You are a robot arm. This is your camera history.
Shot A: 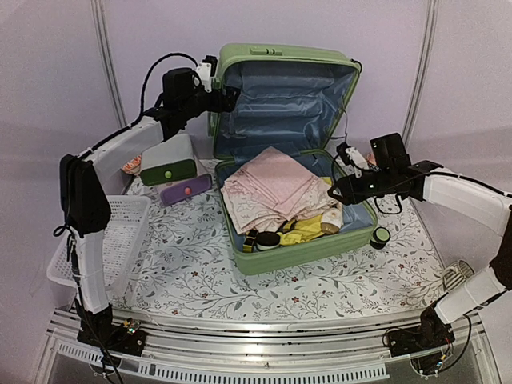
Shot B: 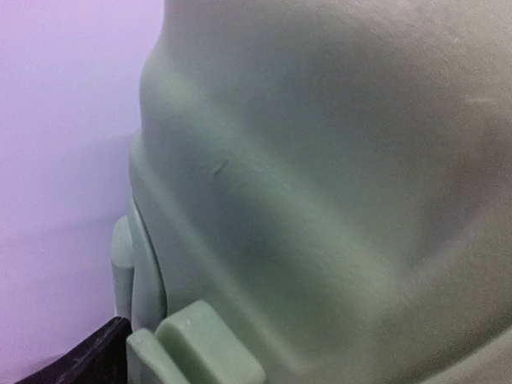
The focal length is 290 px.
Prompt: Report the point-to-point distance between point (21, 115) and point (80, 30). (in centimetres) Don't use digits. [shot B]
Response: Nine centimetres

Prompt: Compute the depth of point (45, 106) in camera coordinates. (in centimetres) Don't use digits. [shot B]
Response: Twenty centimetres

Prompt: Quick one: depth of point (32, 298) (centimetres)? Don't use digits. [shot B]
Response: Twenty-six centimetres

